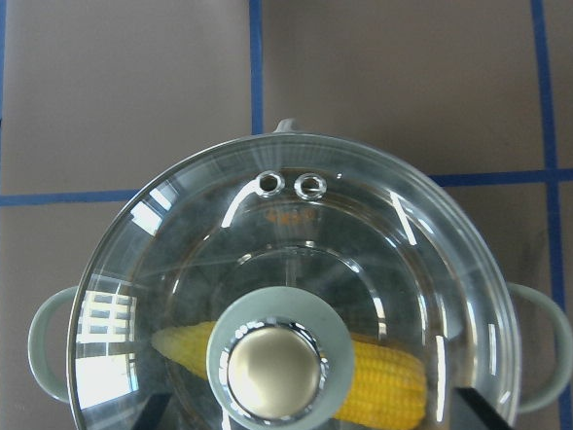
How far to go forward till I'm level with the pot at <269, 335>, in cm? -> ~1.4 cm.
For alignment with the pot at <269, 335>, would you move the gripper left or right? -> Left.
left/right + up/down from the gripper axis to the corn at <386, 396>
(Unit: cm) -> 4.8 cm to the right; 3.8 cm down.
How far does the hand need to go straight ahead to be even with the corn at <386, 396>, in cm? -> ~8.3 cm.
